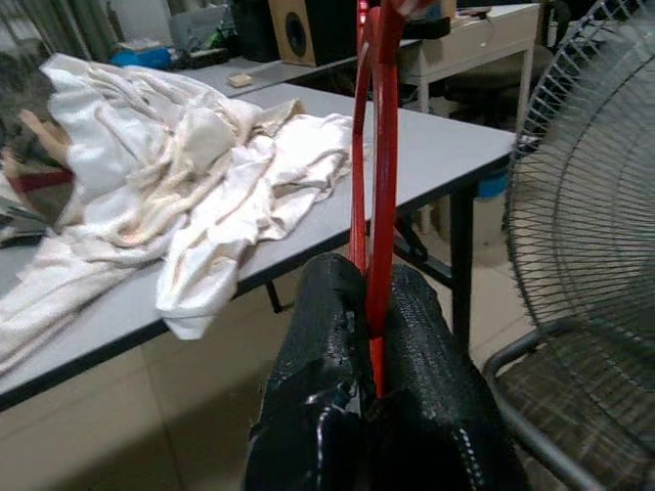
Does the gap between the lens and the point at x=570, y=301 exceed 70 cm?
nope
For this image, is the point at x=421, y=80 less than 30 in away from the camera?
nope
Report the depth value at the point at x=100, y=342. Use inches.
about 12.4 in
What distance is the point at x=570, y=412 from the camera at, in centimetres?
about 48.0 cm
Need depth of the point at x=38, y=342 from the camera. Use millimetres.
about 319 mm
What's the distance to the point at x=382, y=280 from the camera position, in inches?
about 2.9 in
